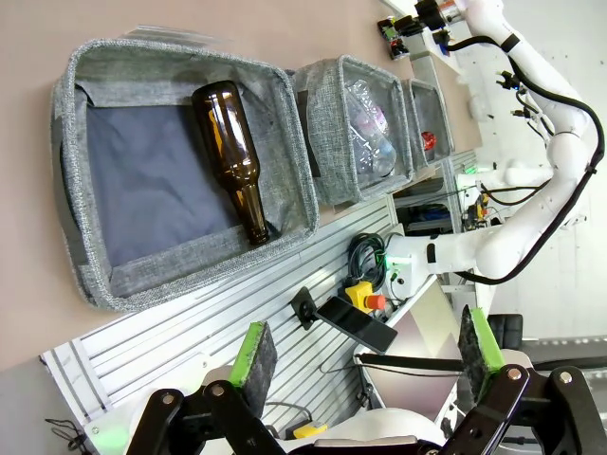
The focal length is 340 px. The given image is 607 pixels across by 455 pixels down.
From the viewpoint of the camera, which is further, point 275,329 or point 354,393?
point 354,393

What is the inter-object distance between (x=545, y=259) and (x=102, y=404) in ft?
12.88

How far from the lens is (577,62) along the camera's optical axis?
2177 mm

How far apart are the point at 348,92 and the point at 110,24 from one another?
43.3 cm

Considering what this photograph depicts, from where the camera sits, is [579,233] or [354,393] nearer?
[354,393]

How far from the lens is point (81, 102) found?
26.2 cm

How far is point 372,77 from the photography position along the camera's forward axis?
0.59m

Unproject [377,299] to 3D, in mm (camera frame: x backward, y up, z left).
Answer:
(-804, -160, -177)

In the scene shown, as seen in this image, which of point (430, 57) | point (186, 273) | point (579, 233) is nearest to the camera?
point (186, 273)

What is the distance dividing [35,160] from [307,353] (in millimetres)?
642

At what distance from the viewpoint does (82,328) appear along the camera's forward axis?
10.52 inches

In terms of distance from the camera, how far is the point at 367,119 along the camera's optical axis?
62.2cm

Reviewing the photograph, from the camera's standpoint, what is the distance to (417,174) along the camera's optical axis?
859 mm

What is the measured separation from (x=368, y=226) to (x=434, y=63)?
118.6 centimetres

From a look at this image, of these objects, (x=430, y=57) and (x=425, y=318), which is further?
(x=430, y=57)

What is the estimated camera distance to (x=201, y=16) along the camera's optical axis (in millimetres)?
394

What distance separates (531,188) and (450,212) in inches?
21.33

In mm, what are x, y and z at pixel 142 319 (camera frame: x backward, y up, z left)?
(-458, -129, 237)

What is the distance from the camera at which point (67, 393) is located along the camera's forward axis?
346 mm

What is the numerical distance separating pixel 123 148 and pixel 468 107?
2418 millimetres

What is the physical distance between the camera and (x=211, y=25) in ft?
1.34

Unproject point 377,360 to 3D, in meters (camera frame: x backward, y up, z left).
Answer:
(-0.662, -0.263, -0.153)

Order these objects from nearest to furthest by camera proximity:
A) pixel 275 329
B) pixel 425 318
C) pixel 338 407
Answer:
1. pixel 275 329
2. pixel 338 407
3. pixel 425 318
